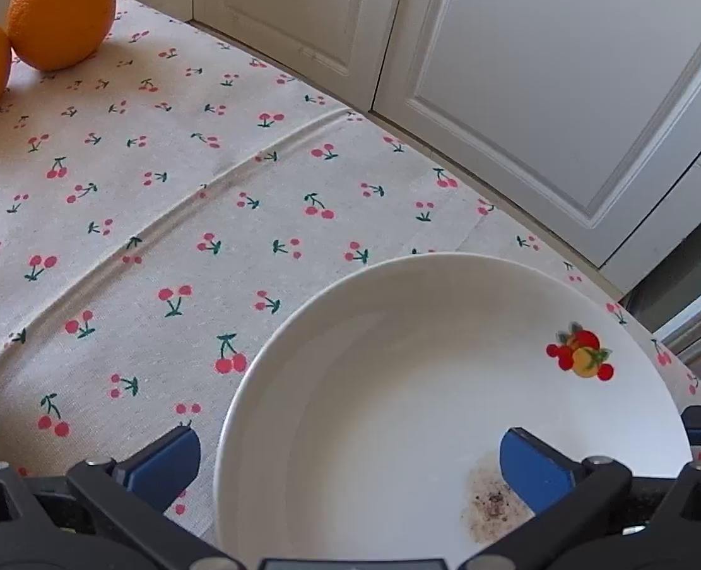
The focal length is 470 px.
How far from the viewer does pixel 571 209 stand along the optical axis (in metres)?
0.818

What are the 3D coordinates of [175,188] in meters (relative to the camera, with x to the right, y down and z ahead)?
(-0.087, -0.049, 0.221)

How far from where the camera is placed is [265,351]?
0.472ft

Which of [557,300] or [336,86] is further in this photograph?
[336,86]

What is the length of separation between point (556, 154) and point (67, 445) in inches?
33.15

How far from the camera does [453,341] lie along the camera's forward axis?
0.594 ft

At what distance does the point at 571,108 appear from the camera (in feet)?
2.269

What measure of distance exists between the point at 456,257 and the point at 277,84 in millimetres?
181

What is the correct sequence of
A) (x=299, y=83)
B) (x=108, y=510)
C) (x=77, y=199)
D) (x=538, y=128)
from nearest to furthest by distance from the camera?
(x=108, y=510) → (x=77, y=199) → (x=299, y=83) → (x=538, y=128)

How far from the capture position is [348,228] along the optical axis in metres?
0.222

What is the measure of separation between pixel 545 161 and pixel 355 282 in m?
0.762

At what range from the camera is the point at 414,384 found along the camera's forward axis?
0.173 m

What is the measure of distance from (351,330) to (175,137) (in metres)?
0.156

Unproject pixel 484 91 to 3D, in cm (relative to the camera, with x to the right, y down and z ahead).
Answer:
(24.2, -35.6, 78.6)

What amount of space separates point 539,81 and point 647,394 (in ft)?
2.271

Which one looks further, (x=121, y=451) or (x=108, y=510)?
(x=121, y=451)

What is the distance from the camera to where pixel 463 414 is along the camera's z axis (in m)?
0.172

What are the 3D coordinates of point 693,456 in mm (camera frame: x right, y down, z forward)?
(175, 83, 180)

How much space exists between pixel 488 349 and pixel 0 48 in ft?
1.121

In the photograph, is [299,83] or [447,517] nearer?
[447,517]

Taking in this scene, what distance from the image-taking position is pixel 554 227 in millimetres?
865

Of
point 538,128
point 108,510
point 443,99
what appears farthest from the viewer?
point 443,99

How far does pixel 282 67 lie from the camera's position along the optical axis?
105.9 cm
